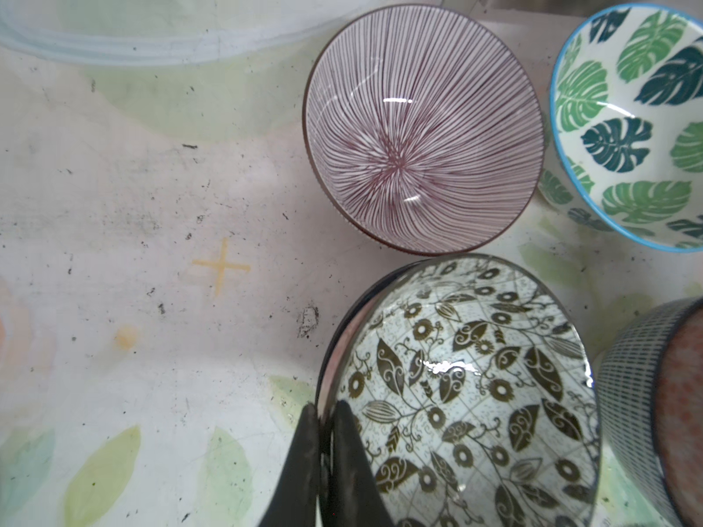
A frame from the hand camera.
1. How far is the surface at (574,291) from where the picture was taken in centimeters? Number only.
20.4
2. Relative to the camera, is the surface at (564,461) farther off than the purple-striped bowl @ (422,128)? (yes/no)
No.
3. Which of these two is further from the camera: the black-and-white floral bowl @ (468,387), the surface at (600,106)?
surface at (600,106)
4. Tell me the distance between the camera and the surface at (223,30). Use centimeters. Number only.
18.4
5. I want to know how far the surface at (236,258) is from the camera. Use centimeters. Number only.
17.1
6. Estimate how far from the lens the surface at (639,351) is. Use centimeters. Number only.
15.1
